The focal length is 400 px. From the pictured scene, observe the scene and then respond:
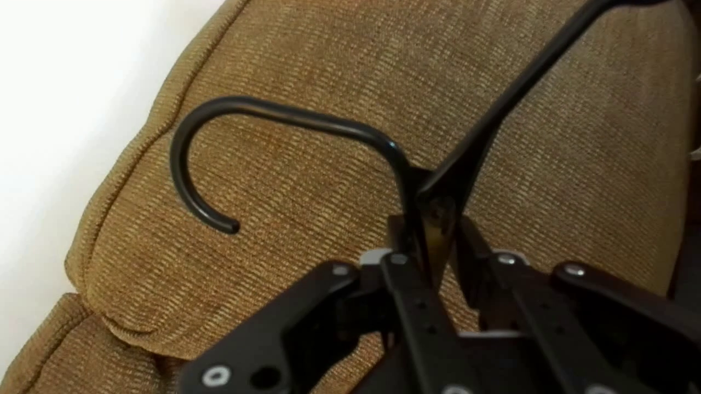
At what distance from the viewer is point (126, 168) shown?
0.904 feet

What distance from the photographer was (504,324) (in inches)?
4.22

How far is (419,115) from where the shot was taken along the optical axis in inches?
9.68

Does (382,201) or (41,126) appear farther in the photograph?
(41,126)

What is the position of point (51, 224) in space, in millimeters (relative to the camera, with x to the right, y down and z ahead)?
(-290, 25, 388)

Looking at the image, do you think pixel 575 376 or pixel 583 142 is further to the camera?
pixel 583 142

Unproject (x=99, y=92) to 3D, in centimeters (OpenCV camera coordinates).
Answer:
(-25.2, -10.6, 40.1)

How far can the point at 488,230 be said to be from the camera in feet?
0.824

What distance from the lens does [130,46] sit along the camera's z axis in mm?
408

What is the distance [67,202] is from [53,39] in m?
0.158

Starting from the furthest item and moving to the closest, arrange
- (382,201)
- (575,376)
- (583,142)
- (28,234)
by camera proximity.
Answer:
(28,234) → (583,142) → (382,201) → (575,376)

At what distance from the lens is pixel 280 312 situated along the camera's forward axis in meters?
0.100

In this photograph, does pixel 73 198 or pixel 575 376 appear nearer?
pixel 575 376

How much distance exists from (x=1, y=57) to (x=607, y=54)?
1.715 ft

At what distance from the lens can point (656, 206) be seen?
291mm

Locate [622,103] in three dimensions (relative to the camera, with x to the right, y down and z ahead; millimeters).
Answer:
(193, -69, 288)

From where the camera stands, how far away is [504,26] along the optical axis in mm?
265

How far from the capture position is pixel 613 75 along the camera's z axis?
0.290 m

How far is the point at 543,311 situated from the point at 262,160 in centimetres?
18.6

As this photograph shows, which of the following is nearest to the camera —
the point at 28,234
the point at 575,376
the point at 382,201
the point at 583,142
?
the point at 575,376

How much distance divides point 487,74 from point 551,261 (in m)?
0.126

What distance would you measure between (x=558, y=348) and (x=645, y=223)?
0.860 feet

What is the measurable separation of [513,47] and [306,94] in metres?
0.139
